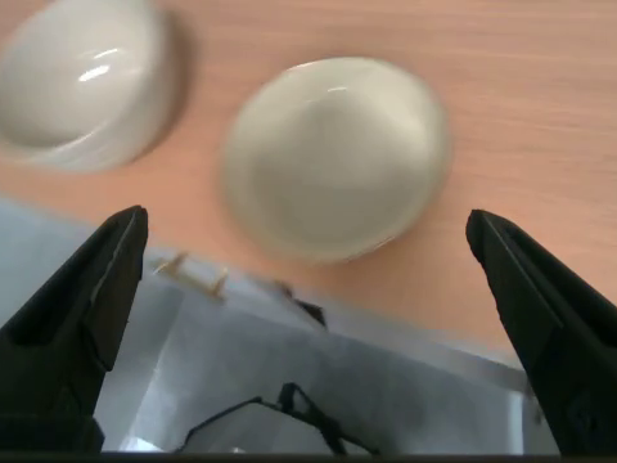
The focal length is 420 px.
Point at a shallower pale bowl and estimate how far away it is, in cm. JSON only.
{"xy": [334, 153], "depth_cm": 31.0}
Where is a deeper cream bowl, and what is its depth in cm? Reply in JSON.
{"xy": [76, 84], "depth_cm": 38.0}
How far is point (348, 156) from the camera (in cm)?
30.6
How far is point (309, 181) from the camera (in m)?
0.306
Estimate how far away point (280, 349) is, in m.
1.031
